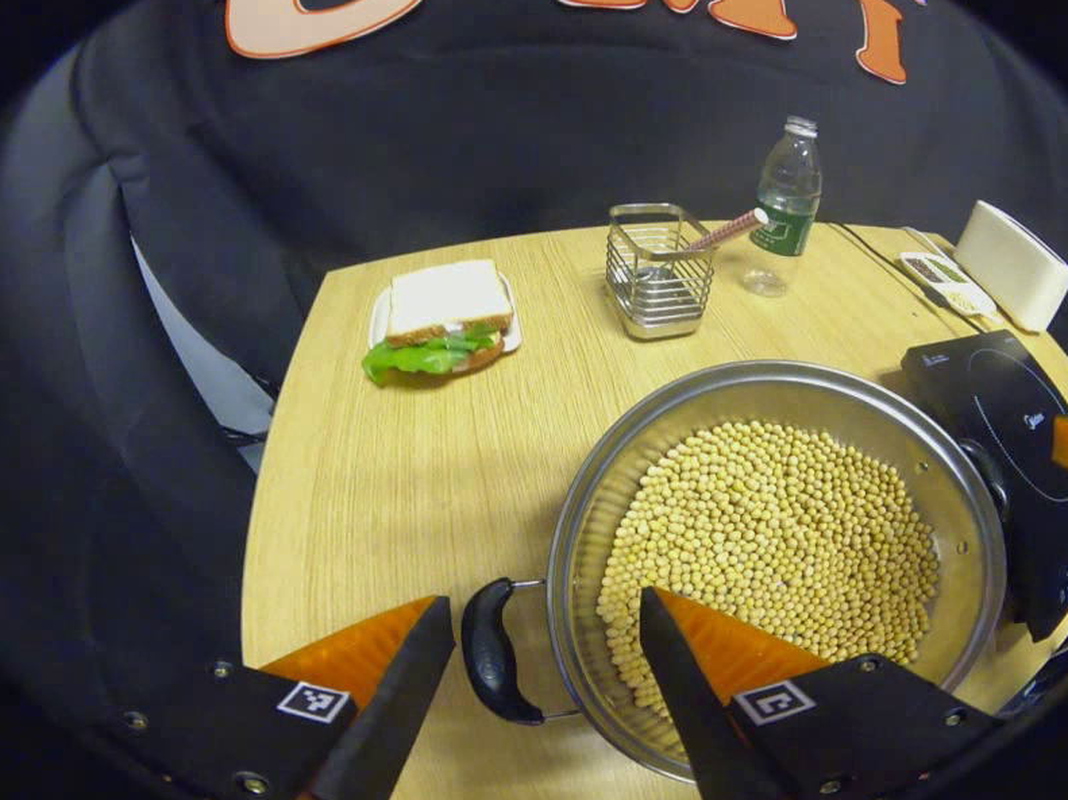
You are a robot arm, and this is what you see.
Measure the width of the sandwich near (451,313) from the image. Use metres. 0.102 m
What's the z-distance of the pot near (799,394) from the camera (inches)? 9.2 in
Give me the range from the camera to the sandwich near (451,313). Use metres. 0.336 m
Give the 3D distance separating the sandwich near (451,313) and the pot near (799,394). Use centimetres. 26.5 cm
